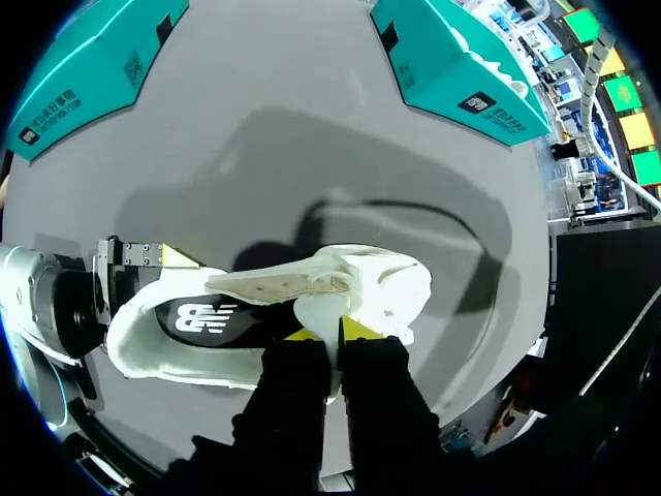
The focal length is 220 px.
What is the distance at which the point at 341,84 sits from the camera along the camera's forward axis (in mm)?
247

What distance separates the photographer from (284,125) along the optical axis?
222mm

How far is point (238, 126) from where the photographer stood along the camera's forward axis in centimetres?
20.6

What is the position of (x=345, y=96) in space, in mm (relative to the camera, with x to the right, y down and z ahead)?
(17, -190, 248)

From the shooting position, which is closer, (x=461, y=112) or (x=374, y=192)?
(x=374, y=192)

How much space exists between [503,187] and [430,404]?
0.453 metres

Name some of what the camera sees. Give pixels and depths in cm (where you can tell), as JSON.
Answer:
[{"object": "black insole", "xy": [201, 315], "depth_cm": 15.2}, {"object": "white tongue", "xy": [324, 311]}]

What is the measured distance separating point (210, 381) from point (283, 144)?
23.7 centimetres

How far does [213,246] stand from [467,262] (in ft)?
1.148

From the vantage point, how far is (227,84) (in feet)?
0.657

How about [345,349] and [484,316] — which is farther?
[484,316]

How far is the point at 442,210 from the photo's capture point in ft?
0.939

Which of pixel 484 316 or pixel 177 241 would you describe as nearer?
pixel 177 241

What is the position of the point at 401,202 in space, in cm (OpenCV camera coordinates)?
(8.6, -4.7, 26.3)

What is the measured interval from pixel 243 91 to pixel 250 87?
1.1cm

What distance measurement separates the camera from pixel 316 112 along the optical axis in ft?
0.769

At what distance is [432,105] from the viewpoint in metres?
0.275

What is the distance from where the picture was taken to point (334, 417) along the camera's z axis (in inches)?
8.73
